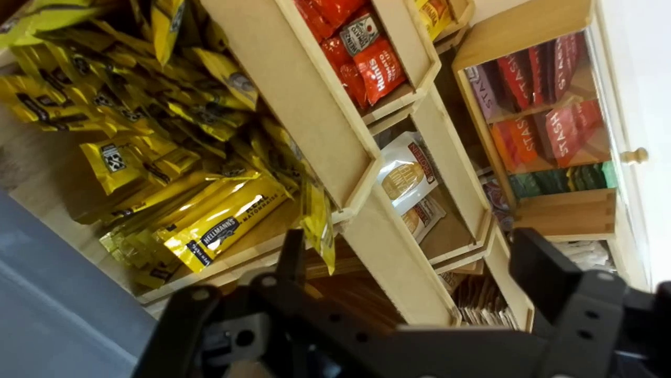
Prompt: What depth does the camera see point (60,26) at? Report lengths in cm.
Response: 15.3 cm

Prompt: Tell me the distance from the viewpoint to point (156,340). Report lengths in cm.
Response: 9.0 cm

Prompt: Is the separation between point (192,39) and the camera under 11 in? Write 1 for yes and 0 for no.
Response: 1

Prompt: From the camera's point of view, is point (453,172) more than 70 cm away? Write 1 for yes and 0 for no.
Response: 0

